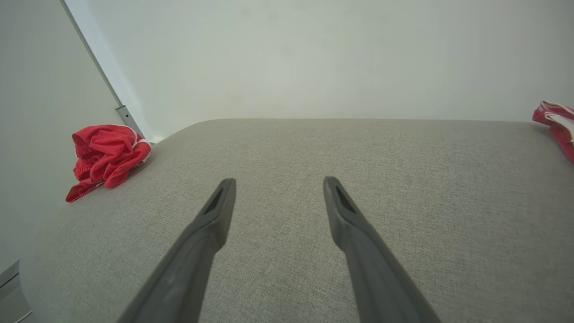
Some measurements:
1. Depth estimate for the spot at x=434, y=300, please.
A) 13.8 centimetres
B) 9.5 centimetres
A
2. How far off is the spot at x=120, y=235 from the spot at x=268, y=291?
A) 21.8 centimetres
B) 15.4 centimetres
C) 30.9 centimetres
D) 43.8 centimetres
A
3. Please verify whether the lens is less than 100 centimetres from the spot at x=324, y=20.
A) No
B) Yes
B
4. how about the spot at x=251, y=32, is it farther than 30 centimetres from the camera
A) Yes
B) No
A
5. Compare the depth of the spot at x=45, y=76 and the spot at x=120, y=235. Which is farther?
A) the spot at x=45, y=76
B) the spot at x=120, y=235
A
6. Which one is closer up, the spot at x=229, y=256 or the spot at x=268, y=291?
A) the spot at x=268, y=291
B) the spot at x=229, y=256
A
